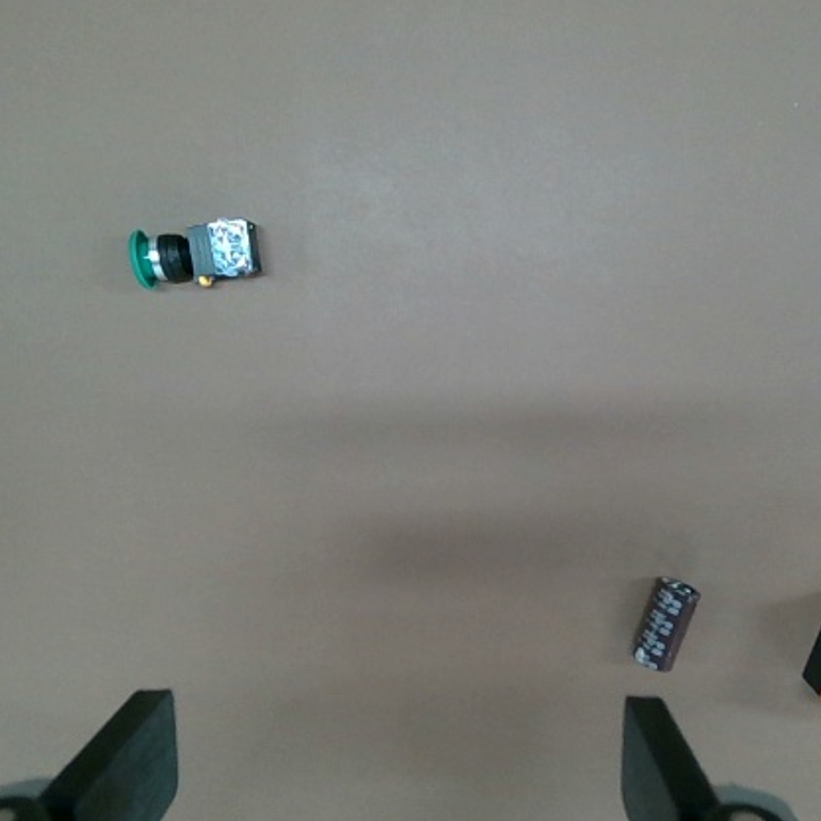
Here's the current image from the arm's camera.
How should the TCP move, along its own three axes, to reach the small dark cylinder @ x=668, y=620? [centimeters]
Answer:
You'd move 16.3 cm to the right, 11.2 cm down and 36.2 cm forward.
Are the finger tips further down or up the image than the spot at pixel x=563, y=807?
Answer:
In the image, the finger tips appear further up.
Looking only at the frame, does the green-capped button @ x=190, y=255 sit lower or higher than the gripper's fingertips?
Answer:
In the frame, the green-capped button @ x=190, y=255 appears higher than the gripper's fingertips.
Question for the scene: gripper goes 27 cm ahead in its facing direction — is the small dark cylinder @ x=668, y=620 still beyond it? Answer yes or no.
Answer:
Yes.
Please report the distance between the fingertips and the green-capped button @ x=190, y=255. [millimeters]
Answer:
That's about 414 mm.
